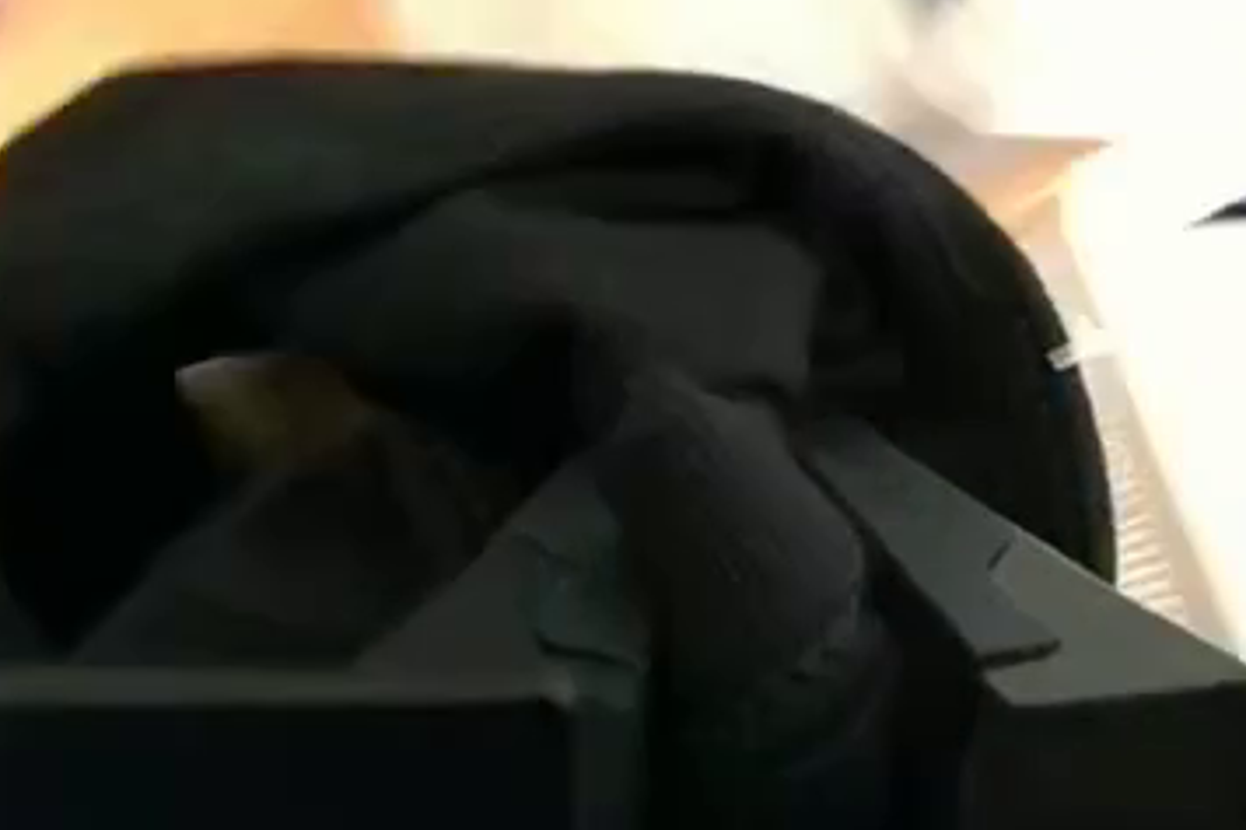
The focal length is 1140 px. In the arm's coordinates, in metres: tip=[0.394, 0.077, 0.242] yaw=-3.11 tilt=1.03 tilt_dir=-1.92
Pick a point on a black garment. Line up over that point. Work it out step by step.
Black garment: pixel (694, 453)
Spot straight below the gripper: (158, 774)
Error right in the picture: about -0.022 m, ignoring height (the point only appears right of the landing spot because of the viewpoint)
Error up in the picture: about -0.014 m, ignoring height (the point only appears above the landing spot because of the viewpoint)
Picture right, in the arm's axes = (cos(yaw), sin(yaw)) = (cos(-3.11), sin(-3.11)) = (-1.000, -0.032)
Picture up, in the arm's axes = (-sin(yaw), cos(yaw)) = (0.032, -1.000)
Move = error right * picture right + error up * picture up = -0.022 * (-1.000, -0.032) + (-0.014) * (0.032, -1.000) = (0.022, 0.015) m
Target = tip + move = (0.394, 0.077) + (0.022, 0.015) = (0.416, 0.092) m
Length of the move = sqrt(0.022^2 + 0.015^2) = 0.027 m
Lined up already (within 0.02 m)? 0.027 >= 0.02, so no
